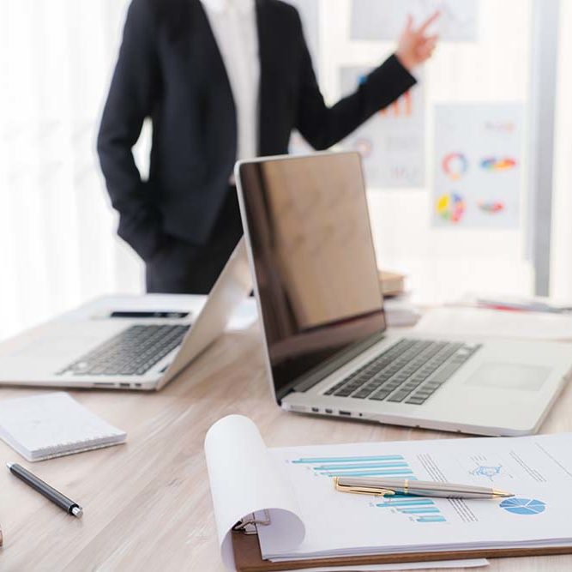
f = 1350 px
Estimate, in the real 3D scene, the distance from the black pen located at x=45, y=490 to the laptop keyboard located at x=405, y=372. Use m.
~0.412 m
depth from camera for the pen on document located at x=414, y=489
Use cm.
~106.2 cm
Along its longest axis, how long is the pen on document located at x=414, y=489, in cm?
~14.1 cm
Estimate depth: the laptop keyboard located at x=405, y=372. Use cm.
~136.0 cm
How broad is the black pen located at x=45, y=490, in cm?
~0.9 cm
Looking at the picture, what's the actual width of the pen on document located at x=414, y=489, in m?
~0.012 m
